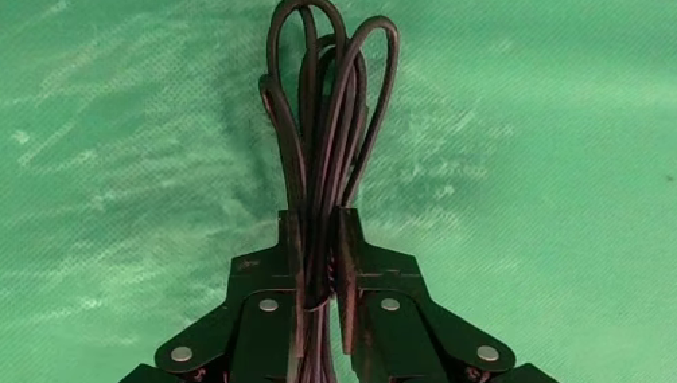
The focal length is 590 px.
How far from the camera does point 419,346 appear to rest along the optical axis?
0.328 ft

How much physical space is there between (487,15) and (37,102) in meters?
0.131

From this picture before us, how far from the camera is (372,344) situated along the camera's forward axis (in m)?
0.105

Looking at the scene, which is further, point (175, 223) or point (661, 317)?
point (661, 317)

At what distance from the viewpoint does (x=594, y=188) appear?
0.646 ft

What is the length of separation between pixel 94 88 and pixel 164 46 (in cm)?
2.2

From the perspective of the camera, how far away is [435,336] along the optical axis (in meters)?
0.106

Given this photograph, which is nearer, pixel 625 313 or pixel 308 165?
pixel 308 165

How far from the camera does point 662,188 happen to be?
20.3cm

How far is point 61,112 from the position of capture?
6.10 inches

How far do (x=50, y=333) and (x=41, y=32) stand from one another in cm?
8.5

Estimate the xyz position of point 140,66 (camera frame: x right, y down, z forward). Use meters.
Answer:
(-0.054, -0.034, 0.158)

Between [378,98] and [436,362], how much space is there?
0.096m

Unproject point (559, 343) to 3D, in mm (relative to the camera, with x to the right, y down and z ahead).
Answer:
(74, 52, 202)

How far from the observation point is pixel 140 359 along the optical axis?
16.9cm

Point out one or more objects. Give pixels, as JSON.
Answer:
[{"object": "thin black cable", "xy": [323, 125]}]

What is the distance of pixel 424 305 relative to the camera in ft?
0.375
